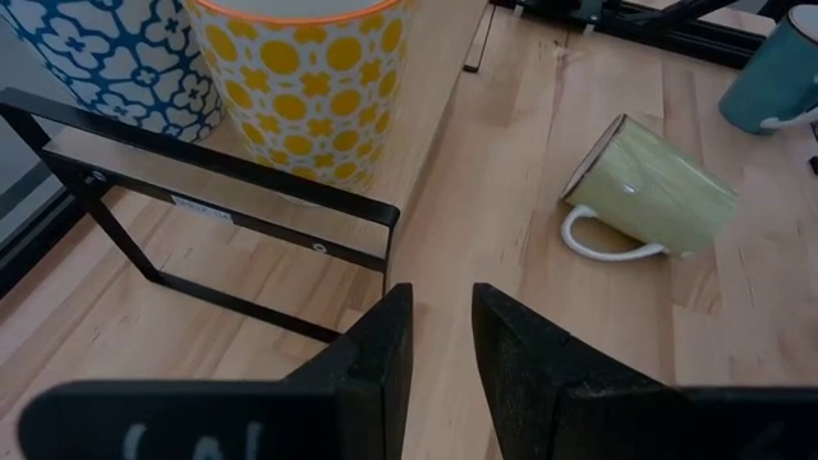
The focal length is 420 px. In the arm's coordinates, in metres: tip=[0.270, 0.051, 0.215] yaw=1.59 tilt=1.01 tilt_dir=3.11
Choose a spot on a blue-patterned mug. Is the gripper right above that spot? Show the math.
Blue-patterned mug: at (115, 46)
Going straight down, the gripper lands at: (398, 458)
Gap right in the picture ≈ -0.132 m
Gap up in the picture ≈ 0.111 m
Picture right, in the arm's axes = (cos(yaw), sin(yaw)) = (cos(1.59), sin(1.59)) = (-0.019, 1.000)
Picture up, in the arm's axes = (-sin(yaw), cos(yaw)) = (-1.000, -0.019)
Move = gap right * picture right + gap up * picture up = -0.132 * (-0.019, 1.000) + 0.111 * (-1.000, -0.019) = (-0.108, -0.134) m
Goal = tip + move = (0.270, 0.051) + (-0.108, -0.134) = (0.162, -0.083) m
Length of the move = sqrt((-0.108)^2 + (-0.134)^2) = 0.172 m
Lined up (within 0.02 m)? 0.172 >= 0.02, so no
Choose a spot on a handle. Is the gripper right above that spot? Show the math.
Handle: at (583, 211)
Going straight down, the gripper lands at: (398, 458)
Gap right in the picture ≈ 0.165 m
Gap up in the picture ≈ 0.201 m
Picture right, in the arm's axes = (cos(yaw), sin(yaw)) = (cos(1.59), sin(1.59)) = (-0.019, 1.000)
Picture up, in the arm's axes = (-sin(yaw), cos(yaw)) = (-1.000, -0.019)
Move = gap right * picture right + gap up * picture up = 0.165 * (-0.019, 1.000) + 0.201 * (-1.000, -0.019) = (-0.204, 0.161) m
Goal = tip + move = (0.270, 0.051) + (-0.204, 0.161) = (0.066, 0.212) m
Length of the move = sqrt((-0.204)^2 + 0.161^2) = 0.260 m
Lined up (within 0.02 m)? 0.260 >= 0.02, so no
